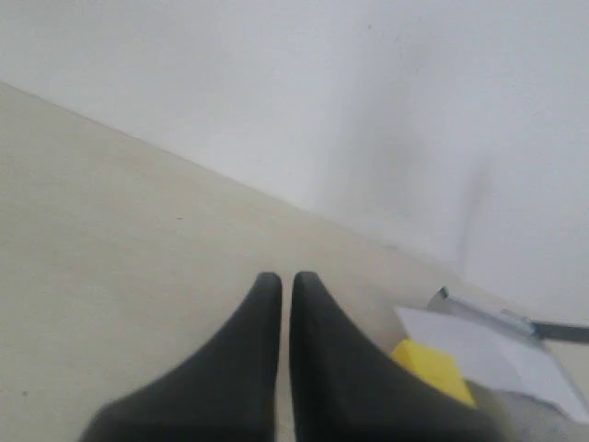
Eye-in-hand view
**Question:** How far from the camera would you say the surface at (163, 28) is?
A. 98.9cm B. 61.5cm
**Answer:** B

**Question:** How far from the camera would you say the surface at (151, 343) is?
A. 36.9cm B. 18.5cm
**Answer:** A

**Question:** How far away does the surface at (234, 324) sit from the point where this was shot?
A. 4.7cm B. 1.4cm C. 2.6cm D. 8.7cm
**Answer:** D

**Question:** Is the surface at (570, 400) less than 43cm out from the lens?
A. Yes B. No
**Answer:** B

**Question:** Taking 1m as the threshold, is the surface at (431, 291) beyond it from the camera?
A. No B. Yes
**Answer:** A

